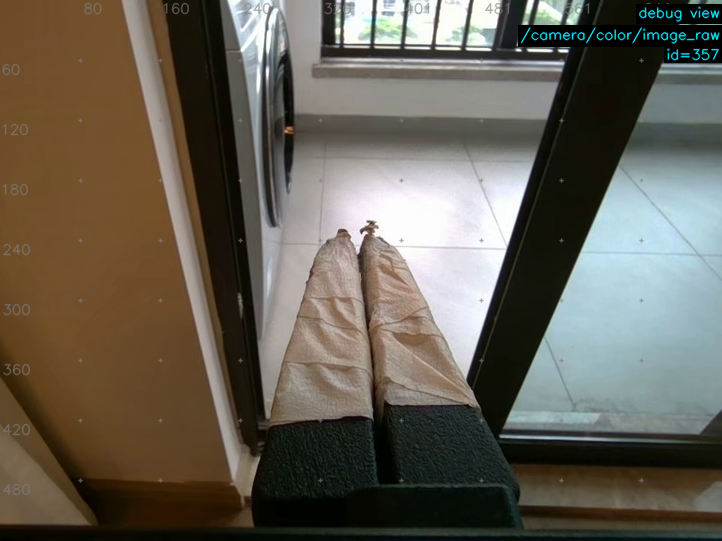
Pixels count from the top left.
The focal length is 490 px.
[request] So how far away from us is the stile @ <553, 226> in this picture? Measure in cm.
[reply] 63.9 cm.
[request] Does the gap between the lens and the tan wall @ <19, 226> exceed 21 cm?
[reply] Yep.
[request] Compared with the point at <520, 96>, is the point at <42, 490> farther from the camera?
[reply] Nope.
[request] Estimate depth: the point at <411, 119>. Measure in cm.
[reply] 201.1 cm.
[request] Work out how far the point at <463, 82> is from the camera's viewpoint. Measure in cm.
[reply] 191.7 cm.
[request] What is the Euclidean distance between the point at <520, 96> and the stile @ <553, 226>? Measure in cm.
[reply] 151.3 cm.
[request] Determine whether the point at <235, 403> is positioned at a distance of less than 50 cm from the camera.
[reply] Nope.
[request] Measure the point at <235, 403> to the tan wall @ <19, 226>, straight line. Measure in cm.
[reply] 43.7 cm.
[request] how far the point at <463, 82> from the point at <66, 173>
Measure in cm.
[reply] 176.8 cm.
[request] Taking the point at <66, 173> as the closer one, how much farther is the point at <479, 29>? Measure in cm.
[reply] 151.4 cm.
